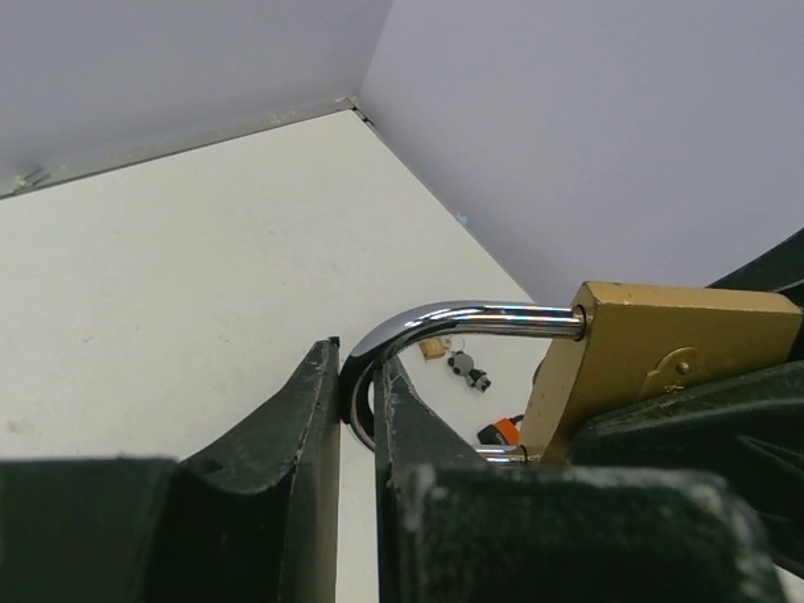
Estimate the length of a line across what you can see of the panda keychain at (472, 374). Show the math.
Actual size ≈ 6.1 cm
Opposite edges: (451, 353), (486, 389)
Size in pixels = √((486 − 451)² + (389 − 353)²) = 50 px
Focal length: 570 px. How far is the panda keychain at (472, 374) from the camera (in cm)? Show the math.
Depth = focal length × actual size / size in pixels = 570 × 6.1 / 50 = 69.5 cm
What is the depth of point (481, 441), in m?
0.655
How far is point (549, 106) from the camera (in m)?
0.753
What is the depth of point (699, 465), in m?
0.129
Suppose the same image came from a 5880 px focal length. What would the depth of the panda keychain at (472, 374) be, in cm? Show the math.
Depth = focal length × actual size / size in pixels = 5880 × 6.1 / 50 = 717.4 cm
